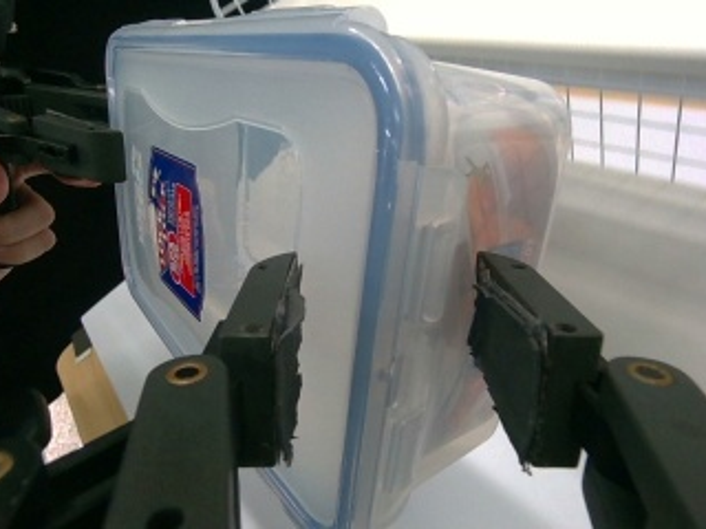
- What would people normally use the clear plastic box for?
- Storing food or small items
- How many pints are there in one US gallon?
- 8 pints
- 300 millimetres: is the container at pixel (x=254, y=142) farther than that from the camera? Write 1 for yes and 0 for no.
- 0
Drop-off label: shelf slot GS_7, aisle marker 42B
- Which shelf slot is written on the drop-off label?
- The shelf slot on the label is GS_7.
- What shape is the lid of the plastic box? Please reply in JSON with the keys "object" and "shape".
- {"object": "lid", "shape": "rectangle with rounded corners"}
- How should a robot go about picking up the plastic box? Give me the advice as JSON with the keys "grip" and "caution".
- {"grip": "hold it firmly by opposite sides of the body", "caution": "avoid squeezing hard or pulling on the lid clips"}
